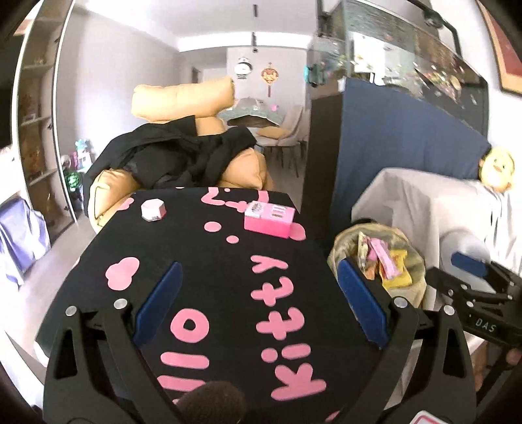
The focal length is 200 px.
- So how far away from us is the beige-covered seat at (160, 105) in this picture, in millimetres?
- Maybe 948 mm.
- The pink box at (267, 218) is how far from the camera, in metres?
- 0.445 m, roughly.
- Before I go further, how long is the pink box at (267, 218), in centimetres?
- Maybe 10.7 cm.
